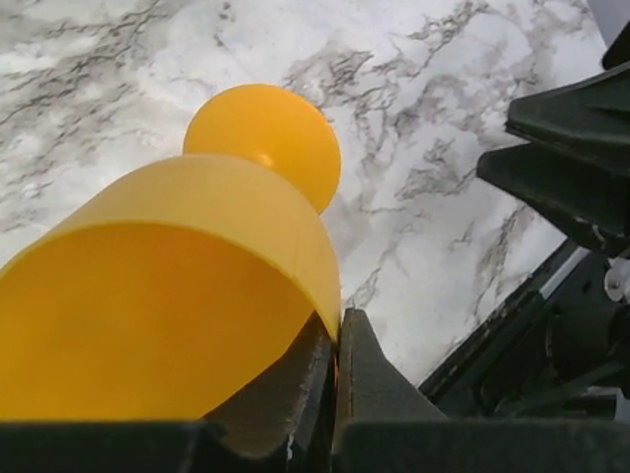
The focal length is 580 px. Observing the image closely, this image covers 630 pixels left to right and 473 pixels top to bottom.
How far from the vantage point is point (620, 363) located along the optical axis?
35.7 cm

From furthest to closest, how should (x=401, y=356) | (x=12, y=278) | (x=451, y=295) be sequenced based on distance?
(x=451, y=295) → (x=401, y=356) → (x=12, y=278)

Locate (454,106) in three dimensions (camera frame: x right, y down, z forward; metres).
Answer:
(0.106, -0.098, 0.431)

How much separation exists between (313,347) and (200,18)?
0.271 meters

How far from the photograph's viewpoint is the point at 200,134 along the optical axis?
0.261 metres

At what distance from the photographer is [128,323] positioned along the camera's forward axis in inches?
6.34

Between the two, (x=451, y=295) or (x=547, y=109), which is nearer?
(x=547, y=109)

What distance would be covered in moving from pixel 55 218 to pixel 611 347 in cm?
35.0

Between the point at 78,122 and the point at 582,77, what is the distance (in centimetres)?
44.6

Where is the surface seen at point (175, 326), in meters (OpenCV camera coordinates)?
(-0.039, 0.026, 0.168)

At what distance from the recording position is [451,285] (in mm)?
404

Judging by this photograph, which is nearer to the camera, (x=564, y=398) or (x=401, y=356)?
(x=401, y=356)

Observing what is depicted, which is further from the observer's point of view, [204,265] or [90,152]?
[90,152]

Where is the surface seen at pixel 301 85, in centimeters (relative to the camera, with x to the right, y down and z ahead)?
(-0.8, -9.4, 36.3)

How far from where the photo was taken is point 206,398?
0.531 ft

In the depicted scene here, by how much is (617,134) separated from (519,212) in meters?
0.229

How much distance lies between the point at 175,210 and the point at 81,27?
227 mm

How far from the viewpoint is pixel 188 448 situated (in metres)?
0.036

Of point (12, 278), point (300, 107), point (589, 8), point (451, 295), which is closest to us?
point (12, 278)

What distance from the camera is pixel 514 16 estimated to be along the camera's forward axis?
485 mm

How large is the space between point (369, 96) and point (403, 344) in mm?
168

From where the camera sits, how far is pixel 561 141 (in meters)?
0.230

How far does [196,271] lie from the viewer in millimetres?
170
